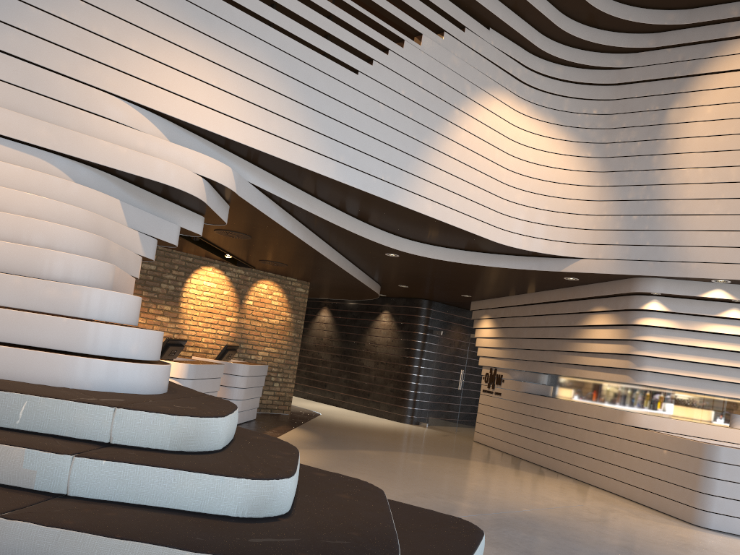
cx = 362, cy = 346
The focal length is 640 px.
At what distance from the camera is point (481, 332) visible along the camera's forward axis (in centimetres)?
1232

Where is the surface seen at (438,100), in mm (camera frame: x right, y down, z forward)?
(808, -2621, 6800)

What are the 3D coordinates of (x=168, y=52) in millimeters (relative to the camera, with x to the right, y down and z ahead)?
(-1469, -2219, 4809)

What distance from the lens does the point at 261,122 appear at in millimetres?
5398

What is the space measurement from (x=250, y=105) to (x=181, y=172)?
36.0 inches

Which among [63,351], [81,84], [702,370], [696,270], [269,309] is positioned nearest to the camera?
[63,351]

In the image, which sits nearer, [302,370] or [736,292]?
[736,292]

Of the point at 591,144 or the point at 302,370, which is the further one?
the point at 302,370

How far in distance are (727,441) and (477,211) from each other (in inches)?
163

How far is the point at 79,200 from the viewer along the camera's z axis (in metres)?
4.33

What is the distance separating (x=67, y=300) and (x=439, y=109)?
4783 millimetres

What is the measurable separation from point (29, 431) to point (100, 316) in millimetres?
846

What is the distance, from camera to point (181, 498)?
2.55 metres

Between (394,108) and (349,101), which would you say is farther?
(394,108)

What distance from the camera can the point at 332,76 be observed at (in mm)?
5869

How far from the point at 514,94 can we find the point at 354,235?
2.56m

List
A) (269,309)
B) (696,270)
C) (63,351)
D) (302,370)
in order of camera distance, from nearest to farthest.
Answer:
(63,351)
(696,270)
(269,309)
(302,370)

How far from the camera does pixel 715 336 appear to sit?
752cm

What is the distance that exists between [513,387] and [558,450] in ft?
5.79

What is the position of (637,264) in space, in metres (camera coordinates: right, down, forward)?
(3.22, -0.96, 7.47)

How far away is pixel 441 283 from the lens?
35.5 feet

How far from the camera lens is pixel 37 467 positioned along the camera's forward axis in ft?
8.29

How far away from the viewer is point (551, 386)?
10459mm
